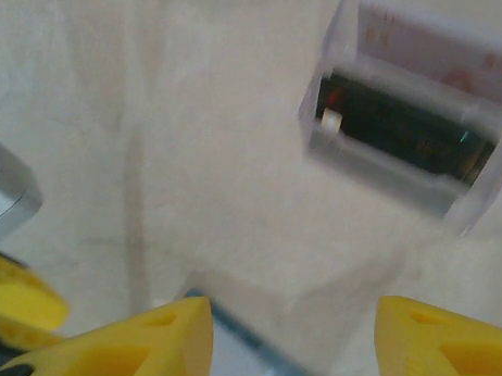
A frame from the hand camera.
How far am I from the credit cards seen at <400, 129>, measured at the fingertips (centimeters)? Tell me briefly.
About 13.7 centimeters from the credit cards seen at <400, 129>.

